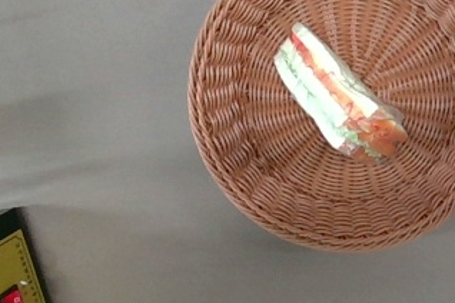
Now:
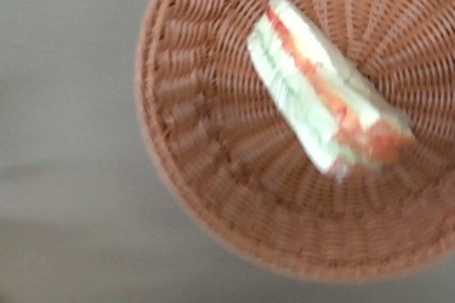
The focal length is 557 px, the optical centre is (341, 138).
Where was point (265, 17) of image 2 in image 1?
[288, 40]
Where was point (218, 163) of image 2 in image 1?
[248, 158]
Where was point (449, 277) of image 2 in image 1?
[438, 255]
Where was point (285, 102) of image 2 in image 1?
[306, 100]
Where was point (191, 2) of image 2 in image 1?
[231, 28]
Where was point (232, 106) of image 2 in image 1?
[261, 111]
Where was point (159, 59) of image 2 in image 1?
[206, 72]
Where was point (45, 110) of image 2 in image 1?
[108, 117]
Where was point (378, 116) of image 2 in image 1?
[377, 108]
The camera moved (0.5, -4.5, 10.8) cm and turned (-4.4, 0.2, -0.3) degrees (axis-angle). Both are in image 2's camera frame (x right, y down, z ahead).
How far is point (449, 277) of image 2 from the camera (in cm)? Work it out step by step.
In image 1: (438, 255)
Lens distortion: small
Corrected for the turn = (438, 255) rotated by (4.4, -0.2, 0.3) degrees = (434, 211)
Disparity in y = 211 - 277 = -66 px
Pixels from centre = 211 - 138 = 73 px
Depth = (focal length · move down - pixels from centre · move ahead) / disparity = (557 · (-4.5) - 73 · 10.8) / (-66) = (-2506.5 - 788.4) / (-66) = -3294.9 / (-66) = 49.9 cm
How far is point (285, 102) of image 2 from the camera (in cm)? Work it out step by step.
In image 1: (306, 100)
Lens distortion: small
Corrected for the turn = (306, 100) rotated by (4.4, -0.2, 0.3) degrees = (304, 57)
Disparity in y = 57 - 102 = -45 px
Pixels from centre = 57 - 138 = -81 px
Depth = (focal length · move down - pixels from centre · move ahead) / disparity = (557 · (-4.5) - (-81) · 10.8) / (-45) = (-2506.5 - (-874.8)) / (-45) = -1631.7 / (-45) = 36.3 cm
